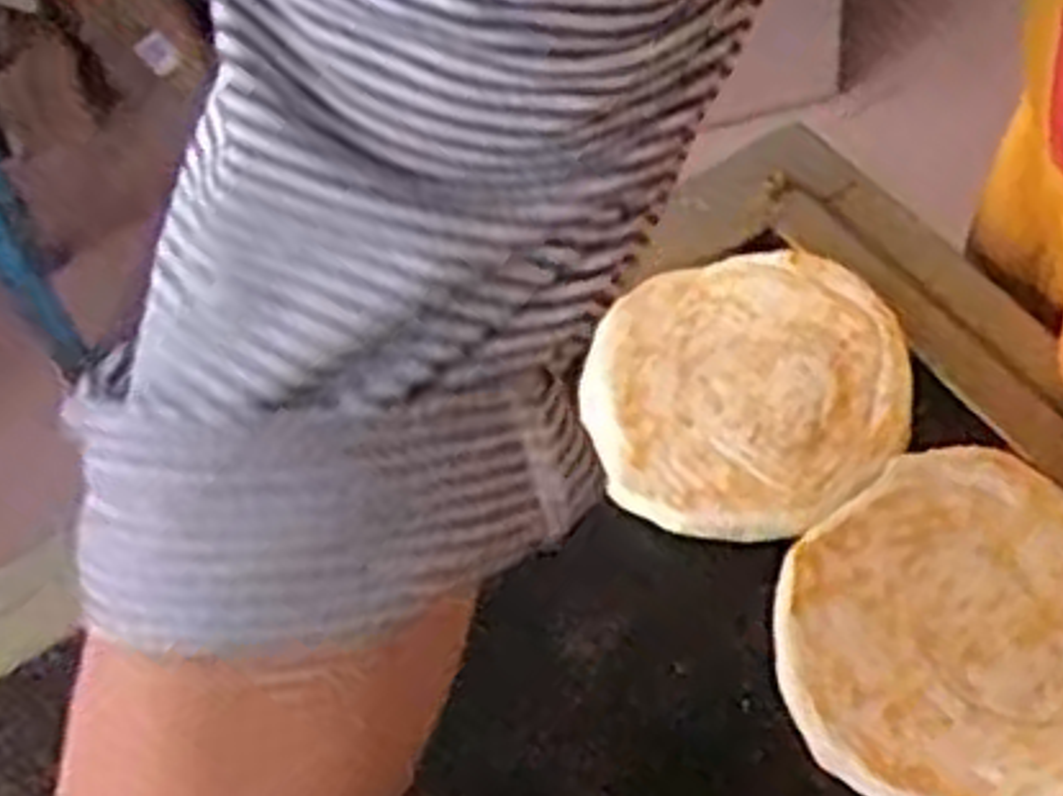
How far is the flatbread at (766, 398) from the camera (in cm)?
56.3
